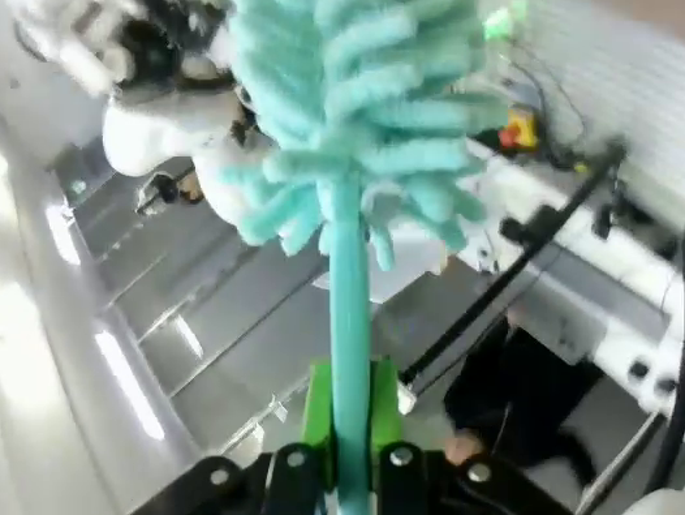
Operator: depth of the point at (95,391)
Use m. No need to be exact. Return JSON.
Robot: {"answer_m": 2.65}
Operator: depth of the point at (584,41)
Use m. No need to be exact. Return JSON.
Robot: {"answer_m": 0.75}
Operator: depth of the point at (190,254)
Use m. No need to be exact. Return JSON.
Robot: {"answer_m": 4.26}
Operator: depth of the point at (525,179)
Use m. No need to be exact. Return JSON.
Robot: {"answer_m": 1.05}
Operator: depth of the point at (142,493)
Use m. No need to be exact. Return JSON.
Robot: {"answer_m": 2.19}
Operator: depth of the point at (634,316)
Use m. No need to be exact. Return JSON.
Robot: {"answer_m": 1.00}
Operator: What depth would a depth sensor at the camera report for the point at (547,39)? Use m. No need to be exact. Return JSON.
Robot: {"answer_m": 0.82}
